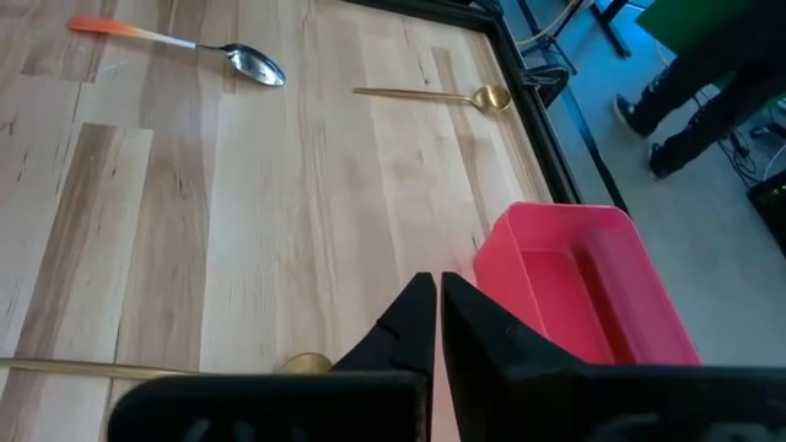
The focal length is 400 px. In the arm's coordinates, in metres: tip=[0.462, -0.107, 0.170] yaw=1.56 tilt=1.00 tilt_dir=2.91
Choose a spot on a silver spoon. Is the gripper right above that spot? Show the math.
Silver spoon: at (249, 60)
Spot straight below the gripper: (326, 402)
Offset right in the image ≈ -0.102 m
Offset up in the image ≈ 0.270 m
Image right, in the arm's axes = (cos(yaw), sin(yaw)) = (cos(1.56), sin(1.56)) = (0.011, 1.000)
Image up, in the arm's axes = (-sin(yaw), cos(yaw)) = (-1.000, 0.011)
Move = offset right × image right + offset up × image up = -0.102 × (0.011, 1.000) + 0.270 × (-1.000, 0.011) = (-0.271, -0.099) m
Goal = tip + move = (0.462, -0.107) + (-0.271, -0.099) = (0.191, -0.206) m
Length of the move = √((-0.271)² + (-0.099)²) = 0.289 m
Lined up (within 0.02 m)? 0.289 ≥ 0.02, so no
